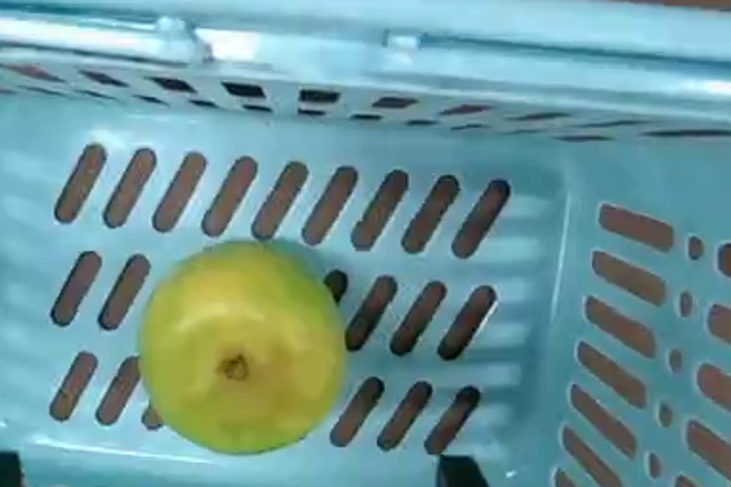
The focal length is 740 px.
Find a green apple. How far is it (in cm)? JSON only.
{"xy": [238, 345], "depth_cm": 26.7}
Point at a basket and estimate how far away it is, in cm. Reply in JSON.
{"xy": [726, 373], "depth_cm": 22.0}
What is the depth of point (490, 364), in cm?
33.1
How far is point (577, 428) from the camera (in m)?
0.30
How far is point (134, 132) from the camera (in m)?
0.32
